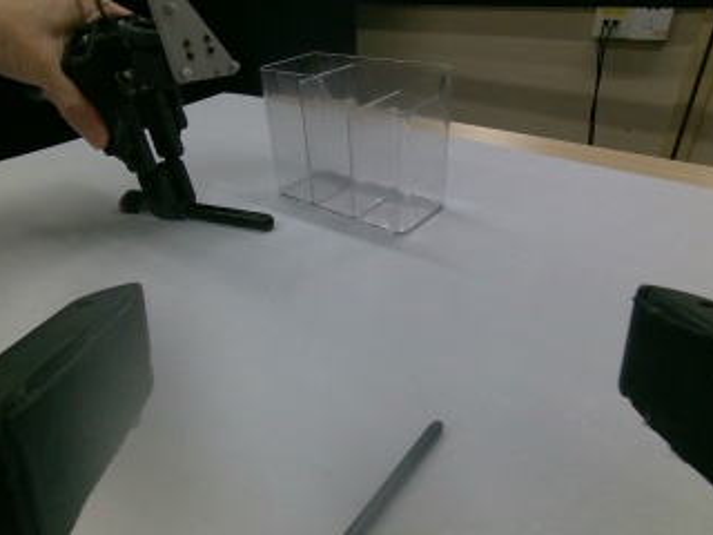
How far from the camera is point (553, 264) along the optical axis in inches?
11.69

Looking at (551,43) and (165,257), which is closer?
(165,257)

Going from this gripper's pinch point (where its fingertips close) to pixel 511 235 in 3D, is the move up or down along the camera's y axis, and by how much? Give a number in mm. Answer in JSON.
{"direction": "up", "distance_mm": 28}

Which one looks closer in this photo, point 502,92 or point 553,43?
point 553,43

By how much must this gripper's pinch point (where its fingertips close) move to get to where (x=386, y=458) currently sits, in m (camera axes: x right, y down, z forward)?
(0.007, 0.069, 0.079)

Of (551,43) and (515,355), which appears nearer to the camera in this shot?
(515,355)

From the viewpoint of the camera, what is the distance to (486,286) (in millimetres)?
281

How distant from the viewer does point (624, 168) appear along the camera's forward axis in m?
0.46

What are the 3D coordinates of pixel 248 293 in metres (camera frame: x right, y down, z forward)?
(-0.065, 0.015, 0.287)

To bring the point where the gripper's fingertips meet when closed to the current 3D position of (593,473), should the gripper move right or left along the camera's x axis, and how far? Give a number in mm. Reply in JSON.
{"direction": "right", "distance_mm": 83}

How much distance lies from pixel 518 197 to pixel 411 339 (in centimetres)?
17.9

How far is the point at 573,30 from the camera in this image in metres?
1.31

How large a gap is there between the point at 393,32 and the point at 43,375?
176.9 cm

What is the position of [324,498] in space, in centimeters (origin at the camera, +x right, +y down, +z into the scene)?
(-1.2, 8.5, 17.9)

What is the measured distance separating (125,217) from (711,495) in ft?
1.28

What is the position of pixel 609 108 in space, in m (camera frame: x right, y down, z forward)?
(0.703, -0.444, 1.362)

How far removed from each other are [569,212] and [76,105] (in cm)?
33.8

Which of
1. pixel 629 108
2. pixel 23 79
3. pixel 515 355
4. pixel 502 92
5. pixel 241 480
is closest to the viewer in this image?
pixel 241 480

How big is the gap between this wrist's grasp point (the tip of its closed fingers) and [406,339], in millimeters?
140

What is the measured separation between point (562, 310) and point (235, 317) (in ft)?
0.58

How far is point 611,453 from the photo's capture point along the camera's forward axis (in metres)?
0.19

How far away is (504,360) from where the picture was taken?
23.3cm

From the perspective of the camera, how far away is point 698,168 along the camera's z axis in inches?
17.70

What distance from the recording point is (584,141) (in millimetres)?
1434

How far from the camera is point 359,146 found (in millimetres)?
316

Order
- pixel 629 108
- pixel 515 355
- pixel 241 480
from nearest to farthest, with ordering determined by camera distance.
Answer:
pixel 241 480 < pixel 515 355 < pixel 629 108

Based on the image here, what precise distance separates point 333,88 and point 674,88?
4.182 ft
